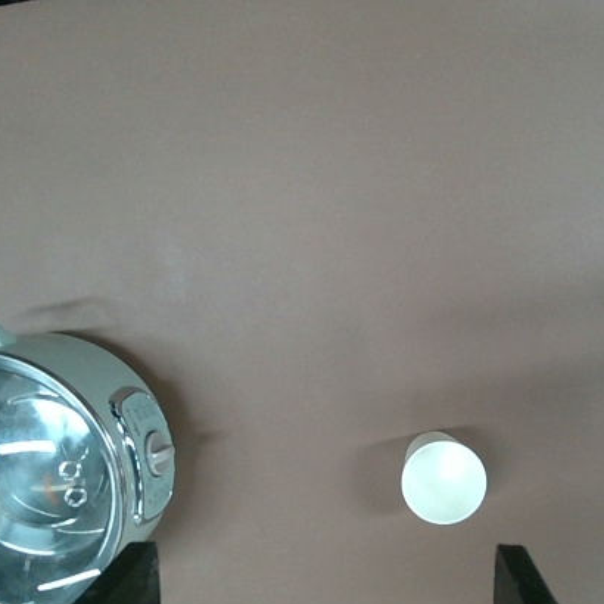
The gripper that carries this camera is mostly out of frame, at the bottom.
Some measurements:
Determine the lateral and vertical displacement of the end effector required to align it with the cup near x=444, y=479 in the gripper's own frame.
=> 83 millimeters to the right; 76 millimeters down
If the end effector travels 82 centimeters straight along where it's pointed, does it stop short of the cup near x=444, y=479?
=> No
